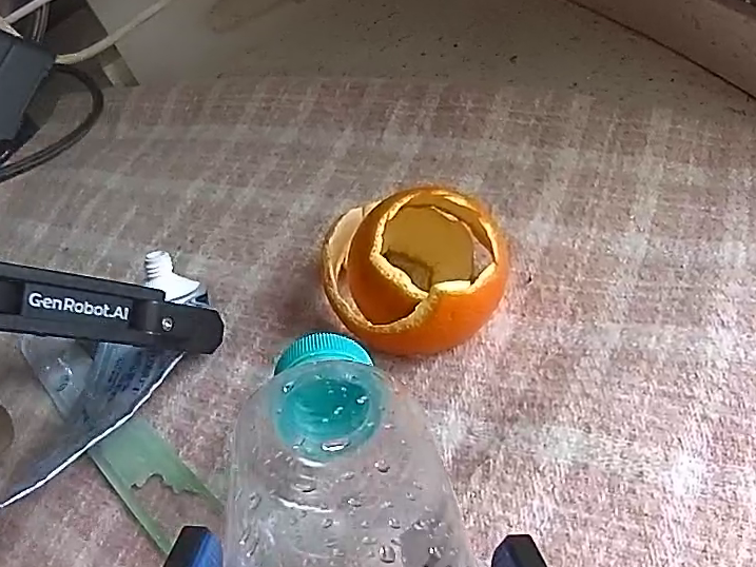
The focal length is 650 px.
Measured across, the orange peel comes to 7.2 cm.
